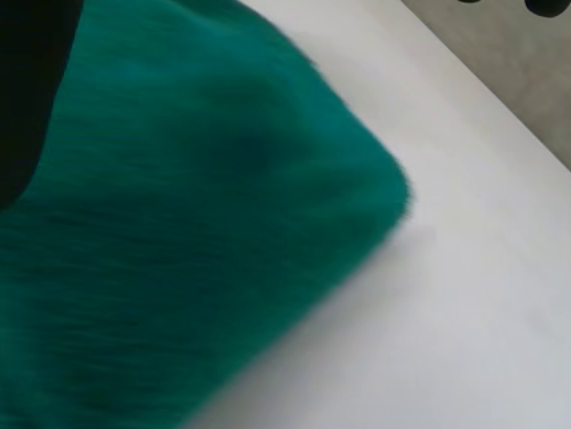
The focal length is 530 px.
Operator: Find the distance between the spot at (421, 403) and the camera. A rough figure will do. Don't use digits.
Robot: Twenty-two centimetres.
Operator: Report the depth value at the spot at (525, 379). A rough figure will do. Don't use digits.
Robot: Twenty-six centimetres.
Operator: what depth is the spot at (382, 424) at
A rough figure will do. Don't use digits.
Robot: Twenty centimetres.
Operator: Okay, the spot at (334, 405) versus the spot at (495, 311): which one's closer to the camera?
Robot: The spot at (334, 405).
